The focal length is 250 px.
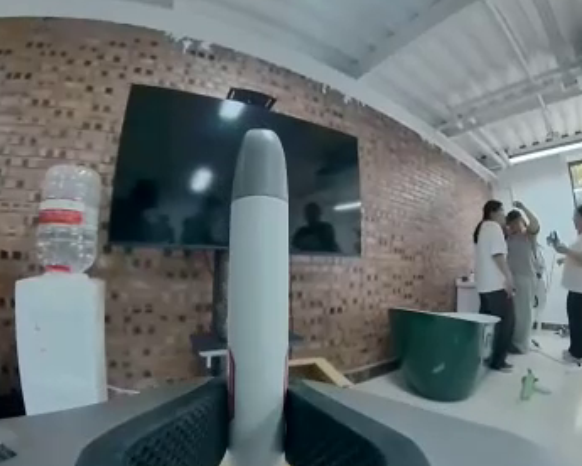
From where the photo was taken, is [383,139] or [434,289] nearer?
[383,139]

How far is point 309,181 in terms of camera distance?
135.3cm

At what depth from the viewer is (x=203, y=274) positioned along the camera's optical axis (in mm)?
1416

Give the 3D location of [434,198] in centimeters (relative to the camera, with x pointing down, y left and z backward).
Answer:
(-41.8, -172.9, -292.9)

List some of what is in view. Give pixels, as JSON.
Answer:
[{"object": "pale shaft", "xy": [258, 257]}]

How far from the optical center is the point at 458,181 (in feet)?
11.149

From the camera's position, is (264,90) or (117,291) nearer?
(117,291)

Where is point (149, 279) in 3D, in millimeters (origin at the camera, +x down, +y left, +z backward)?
(254, 770, -1246)

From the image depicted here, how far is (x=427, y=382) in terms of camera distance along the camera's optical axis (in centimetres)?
166.2

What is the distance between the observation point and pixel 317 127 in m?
1.423

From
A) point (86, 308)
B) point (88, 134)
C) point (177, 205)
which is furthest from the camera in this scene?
point (88, 134)

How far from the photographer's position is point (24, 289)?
2.030ft

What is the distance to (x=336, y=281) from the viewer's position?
1958mm

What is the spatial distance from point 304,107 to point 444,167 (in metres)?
2.289

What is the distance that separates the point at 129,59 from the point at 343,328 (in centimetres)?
246.6

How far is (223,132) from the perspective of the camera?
3.708 ft

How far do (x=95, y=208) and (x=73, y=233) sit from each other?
0.529 feet

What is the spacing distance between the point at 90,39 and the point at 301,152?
1574 millimetres
